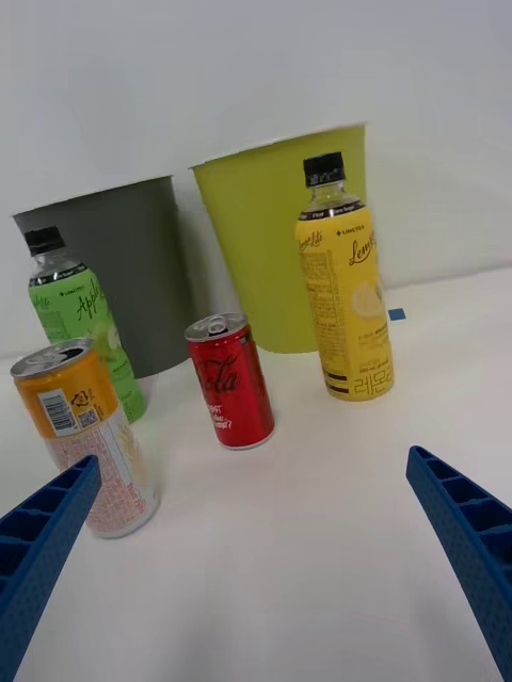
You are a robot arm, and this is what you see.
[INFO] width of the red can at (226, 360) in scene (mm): 49
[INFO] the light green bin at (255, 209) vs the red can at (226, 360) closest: red can
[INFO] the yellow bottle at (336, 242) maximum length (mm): 205
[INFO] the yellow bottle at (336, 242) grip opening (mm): 57
